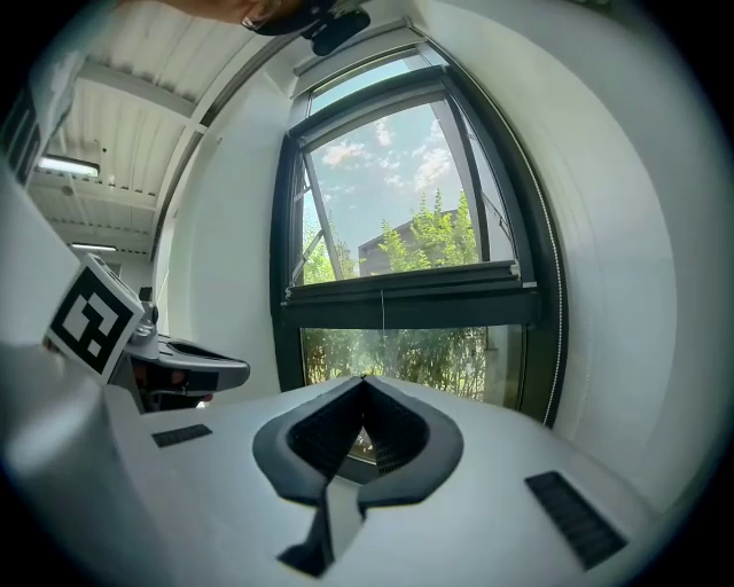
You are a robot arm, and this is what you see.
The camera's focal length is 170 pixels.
Input: From the surface at <484, 154>, how far is the surface at <446, 389>? Report lengths in mm. Number only.
Output: 717
Input: Need depth of the surface at <484, 154> from the camera. Report lengths in mm. Number only.
Output: 318
Input: Camera-to-surface at <240, 166> range? Report lengths in mm. Number only.
Output: 435
Input: How much distance separates the camera from the surface at <446, 389>? Report lengths in mm. Number only.
Output: 528
Input: How far away from the viewer does the surface at <322, 233> sit? Report lengths in mm. Number only.
Output: 769
Input: camera to the surface at <329, 391> distance pls
Report lengths in mm. Number only.
Output: 89
